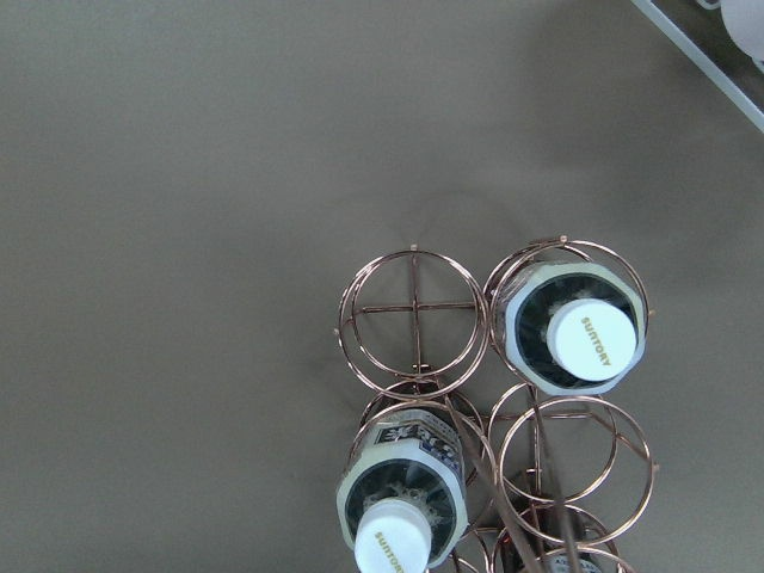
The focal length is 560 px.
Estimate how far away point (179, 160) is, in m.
0.444
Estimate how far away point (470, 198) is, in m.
0.429
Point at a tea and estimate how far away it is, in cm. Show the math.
Pixel: (573, 325)
Edges: (570, 263), (570, 394)
Size in pixels = 394 - 263 = 131 px
Physical size: about 6.7 cm
Distance = focal length * physical size / size in pixels = 560 * 6.7 / 131 = 28.6 cm
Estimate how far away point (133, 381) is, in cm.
46.2
